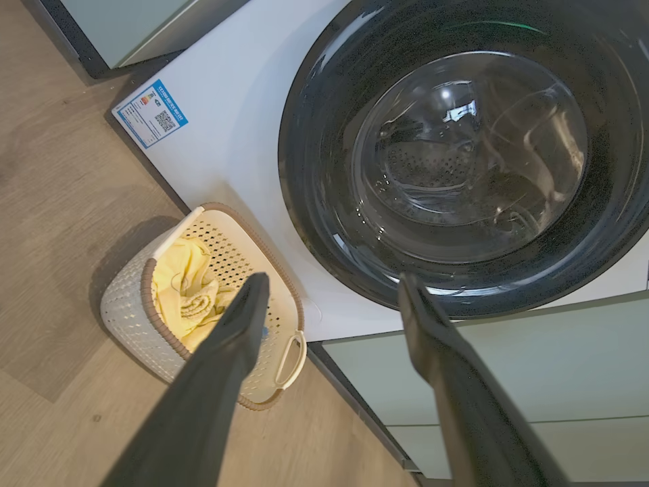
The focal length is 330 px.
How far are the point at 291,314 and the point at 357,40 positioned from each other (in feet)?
1.499

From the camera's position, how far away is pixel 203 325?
528 millimetres

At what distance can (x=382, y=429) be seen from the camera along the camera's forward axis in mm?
1093

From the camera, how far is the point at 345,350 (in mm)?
775

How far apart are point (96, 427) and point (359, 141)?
0.513 metres

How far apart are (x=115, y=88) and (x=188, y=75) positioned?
0.228 m

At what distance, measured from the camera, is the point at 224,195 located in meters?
0.573

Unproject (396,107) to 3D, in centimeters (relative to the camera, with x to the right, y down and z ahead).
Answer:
(9.4, -17.6, 42.5)

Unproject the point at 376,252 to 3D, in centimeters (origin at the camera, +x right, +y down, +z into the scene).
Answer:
(8.3, 1.5, 52.9)

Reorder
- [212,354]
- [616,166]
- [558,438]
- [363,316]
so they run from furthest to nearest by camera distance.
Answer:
1. [558,438]
2. [363,316]
3. [616,166]
4. [212,354]

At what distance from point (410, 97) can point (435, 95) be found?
0.031 meters

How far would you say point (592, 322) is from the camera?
21.33 inches

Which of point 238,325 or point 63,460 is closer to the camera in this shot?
point 238,325

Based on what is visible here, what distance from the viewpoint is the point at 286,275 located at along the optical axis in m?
0.618

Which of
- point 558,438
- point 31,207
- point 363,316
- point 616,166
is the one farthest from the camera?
point 558,438

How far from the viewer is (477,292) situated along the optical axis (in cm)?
51.8

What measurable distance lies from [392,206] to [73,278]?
46.2 centimetres

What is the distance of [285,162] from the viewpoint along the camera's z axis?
1.507 feet

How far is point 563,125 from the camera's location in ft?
1.238

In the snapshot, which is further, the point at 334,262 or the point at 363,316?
the point at 363,316

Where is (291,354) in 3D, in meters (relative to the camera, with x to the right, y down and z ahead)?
(-0.057, 0.193, 0.583)

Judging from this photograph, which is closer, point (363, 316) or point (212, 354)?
point (212, 354)

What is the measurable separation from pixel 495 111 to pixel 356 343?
539 millimetres
